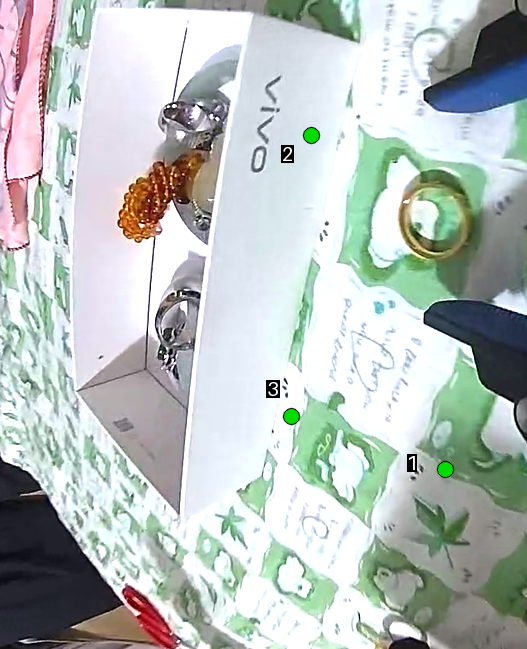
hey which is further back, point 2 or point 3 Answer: point 3
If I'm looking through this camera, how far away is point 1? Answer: 0.145 m
